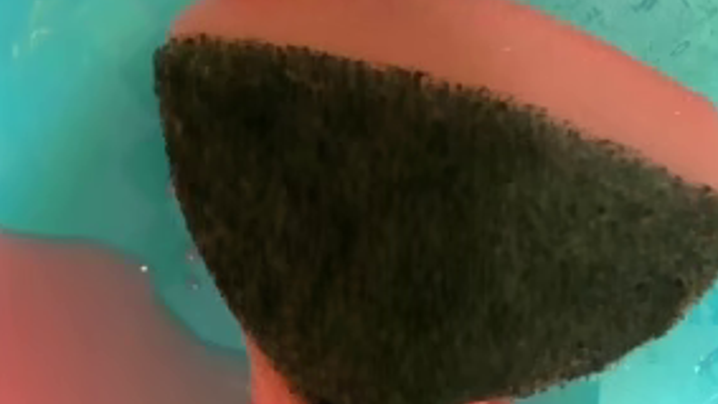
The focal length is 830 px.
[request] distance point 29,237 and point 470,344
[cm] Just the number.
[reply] 11.4
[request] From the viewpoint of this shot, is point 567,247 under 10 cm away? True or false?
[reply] true
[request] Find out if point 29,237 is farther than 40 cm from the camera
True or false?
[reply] false
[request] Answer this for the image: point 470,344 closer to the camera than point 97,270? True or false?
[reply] true
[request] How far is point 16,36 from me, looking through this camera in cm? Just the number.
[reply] 15.3
